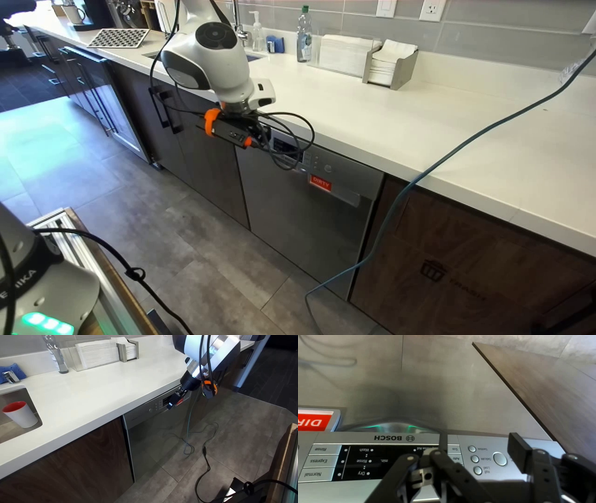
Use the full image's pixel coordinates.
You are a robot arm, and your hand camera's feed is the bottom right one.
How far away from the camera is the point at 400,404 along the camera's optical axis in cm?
31.0

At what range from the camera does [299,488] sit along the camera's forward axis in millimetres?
166

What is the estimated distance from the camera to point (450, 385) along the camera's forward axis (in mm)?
409

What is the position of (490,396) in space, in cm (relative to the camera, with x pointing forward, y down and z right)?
(40.9, -5.7, 10.1)

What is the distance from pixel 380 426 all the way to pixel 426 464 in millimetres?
168

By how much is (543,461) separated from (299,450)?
24.1 cm

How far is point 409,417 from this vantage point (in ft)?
0.949

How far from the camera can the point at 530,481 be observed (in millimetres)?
98

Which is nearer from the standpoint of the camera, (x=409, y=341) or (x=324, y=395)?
(x=324, y=395)

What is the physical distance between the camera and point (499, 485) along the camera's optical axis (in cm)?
9.3

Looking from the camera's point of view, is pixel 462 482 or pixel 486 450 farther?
pixel 486 450

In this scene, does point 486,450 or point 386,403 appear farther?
point 386,403

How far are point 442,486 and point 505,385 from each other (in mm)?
432

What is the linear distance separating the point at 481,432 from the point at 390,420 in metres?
0.156

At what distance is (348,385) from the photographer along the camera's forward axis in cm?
32.1

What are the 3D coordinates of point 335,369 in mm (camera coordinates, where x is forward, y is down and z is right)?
(351, -103, -230)

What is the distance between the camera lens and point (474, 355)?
2.056 ft
